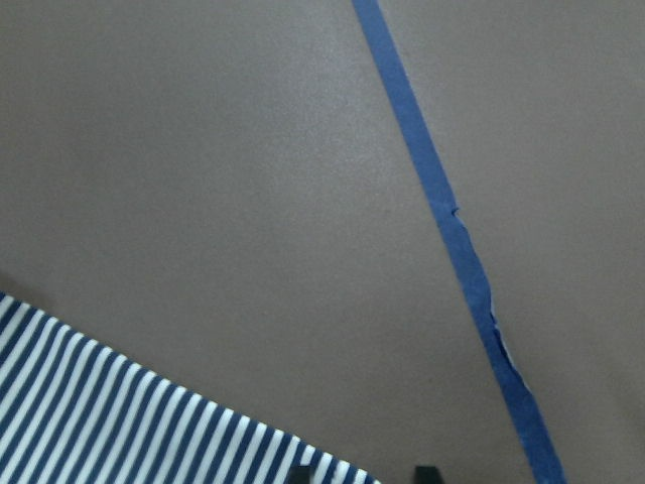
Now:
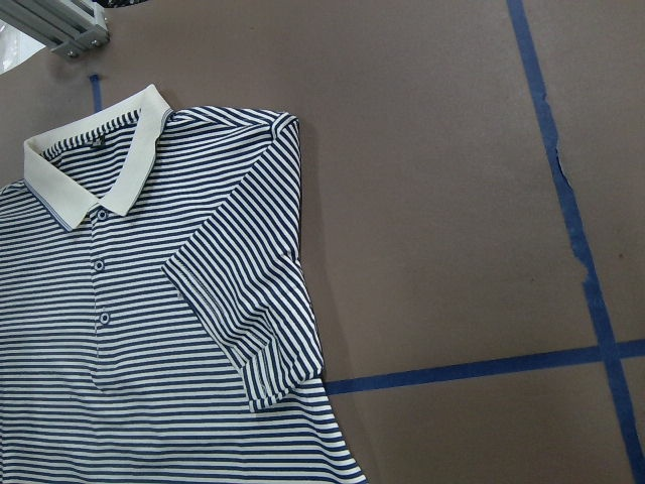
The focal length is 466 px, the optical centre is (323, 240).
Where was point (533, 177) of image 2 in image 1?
[455, 371]
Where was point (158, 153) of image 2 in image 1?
out of view
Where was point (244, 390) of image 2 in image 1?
out of view
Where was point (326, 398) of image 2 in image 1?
out of view
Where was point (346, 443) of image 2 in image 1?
out of view
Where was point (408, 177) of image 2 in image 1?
[210, 381]
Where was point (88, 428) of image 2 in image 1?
out of view
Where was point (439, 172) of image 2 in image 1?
[274, 367]
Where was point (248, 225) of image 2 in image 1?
out of view
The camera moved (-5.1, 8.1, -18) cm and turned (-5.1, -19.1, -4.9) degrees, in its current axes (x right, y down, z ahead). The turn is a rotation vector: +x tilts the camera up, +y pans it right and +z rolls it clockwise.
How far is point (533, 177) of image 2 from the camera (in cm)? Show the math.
Same point in image 1: (455, 371)
Lens distortion: small
Corrected for the turn = (455, 371) rotated by (5.1, 19.1, 4.9) degrees = (629, 364)
Shift in y = 364 − 177 = 187 px
Pixels from centre = 364 − 240 = 124 px
Depth = (focal length × move down − pixels from centre × move ahead) ÷ shift = (466 × 8.1 − 124 × (-18)) ÷ 187 = (3774.6 − (-2232)) ÷ 187 = 6006.6 ÷ 187 = 32.1 cm
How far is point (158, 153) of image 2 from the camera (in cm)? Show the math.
Same point in image 1: out of view, so can't triangulate
Depth ≈ 43.6 cm
